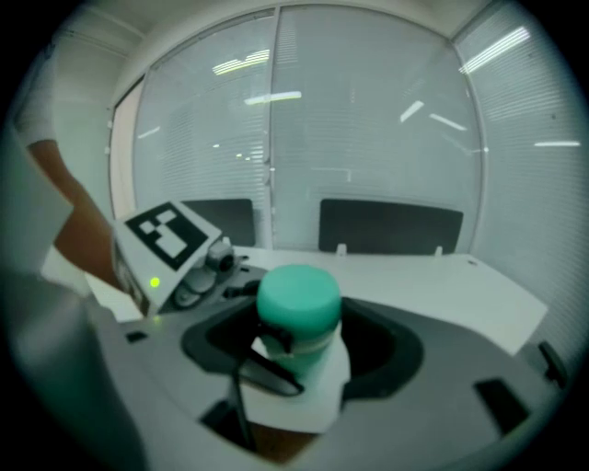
Operator: How far is the teal lid from where the picture was taken in cm? A rough figure will do. Just the number. Not visible? Then just say "not visible".
Robot: 8
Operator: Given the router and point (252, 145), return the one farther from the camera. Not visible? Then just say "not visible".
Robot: not visible
Operator: Which is the far one, point (242, 246) or point (319, 208)?
Robot: point (242, 246)
Operator: Say the depth of point (215, 201). In cm, please. A rough figure will do. Just the number.
Robot: 63
